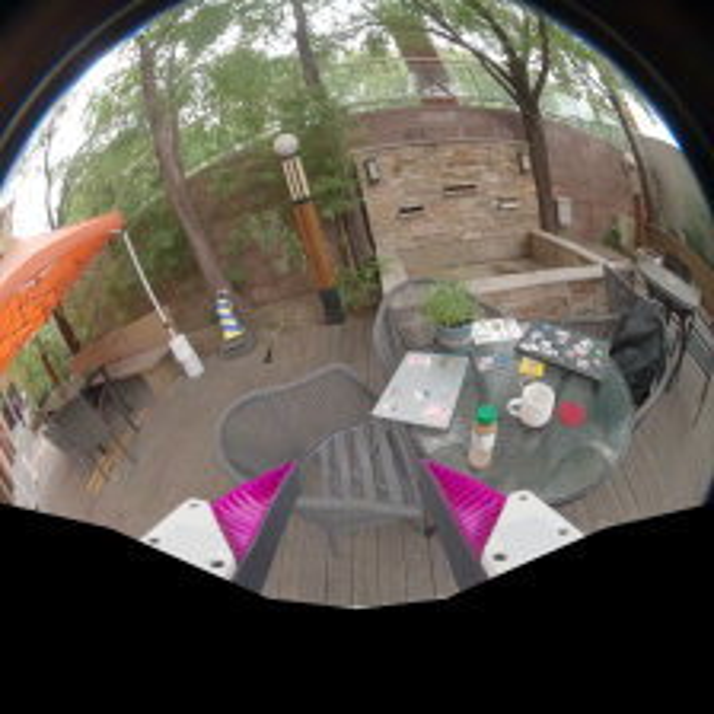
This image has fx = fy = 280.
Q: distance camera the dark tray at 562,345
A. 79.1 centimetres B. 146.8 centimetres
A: A
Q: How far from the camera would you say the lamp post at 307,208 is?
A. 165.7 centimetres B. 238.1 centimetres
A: B
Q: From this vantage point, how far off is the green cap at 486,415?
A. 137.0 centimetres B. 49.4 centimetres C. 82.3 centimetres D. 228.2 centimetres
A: B
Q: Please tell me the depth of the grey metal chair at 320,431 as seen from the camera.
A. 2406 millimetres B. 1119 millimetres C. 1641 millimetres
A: B
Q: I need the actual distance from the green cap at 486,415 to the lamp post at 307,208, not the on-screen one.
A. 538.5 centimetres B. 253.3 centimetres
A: B
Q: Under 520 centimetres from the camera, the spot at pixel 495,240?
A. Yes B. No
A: A
